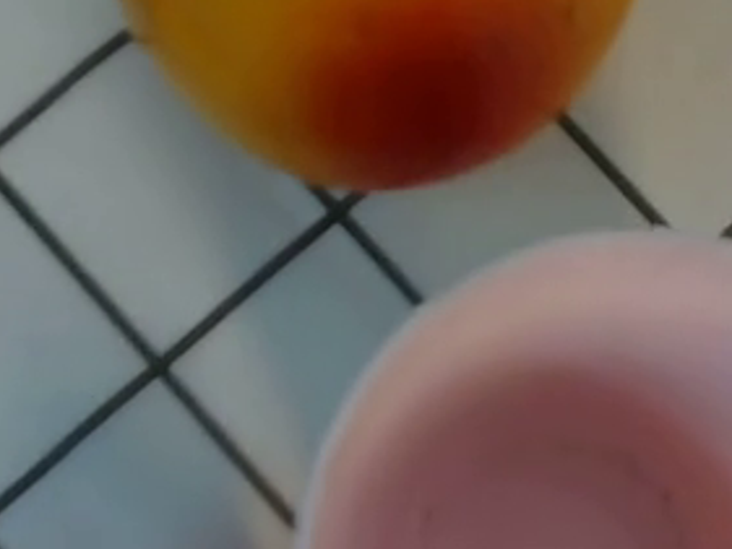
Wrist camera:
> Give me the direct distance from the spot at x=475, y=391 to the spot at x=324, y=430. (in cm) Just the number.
3.9
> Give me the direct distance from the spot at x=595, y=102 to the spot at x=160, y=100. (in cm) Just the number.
8.7
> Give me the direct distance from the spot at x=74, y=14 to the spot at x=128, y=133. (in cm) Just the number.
2.7
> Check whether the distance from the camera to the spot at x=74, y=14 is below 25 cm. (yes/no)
no
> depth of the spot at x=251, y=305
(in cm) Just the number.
30.9
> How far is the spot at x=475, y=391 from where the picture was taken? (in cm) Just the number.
27.9
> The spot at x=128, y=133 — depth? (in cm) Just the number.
31.5
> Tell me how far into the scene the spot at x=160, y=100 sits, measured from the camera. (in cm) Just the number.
31.6
